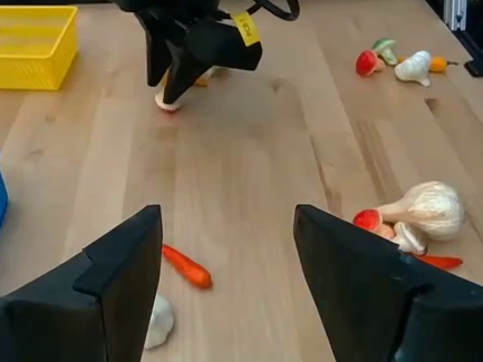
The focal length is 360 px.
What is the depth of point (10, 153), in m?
0.382
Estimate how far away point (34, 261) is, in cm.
30.3
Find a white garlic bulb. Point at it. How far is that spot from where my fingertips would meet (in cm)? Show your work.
Where the fingertips would meet: at (229, 228), depth ~ 11.0 cm
White garlic bulb: at (412, 70), depth ~ 41.6 cm
Ahead = object depth - fingertip depth = 41.6 - 11.0 = 30.6 cm
Right of the fingertips ~ 24.1 cm
Down from the fingertips ~ -12.9 cm
Distance = sqrt(ahead**2 + right**2 + down**2) = sqrt(30.6**2 + 24.1**2 + (-12.9)**2) = 41.0 cm
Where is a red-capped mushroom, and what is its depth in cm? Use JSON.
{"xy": [369, 65], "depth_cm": 43.0}
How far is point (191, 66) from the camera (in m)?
0.356
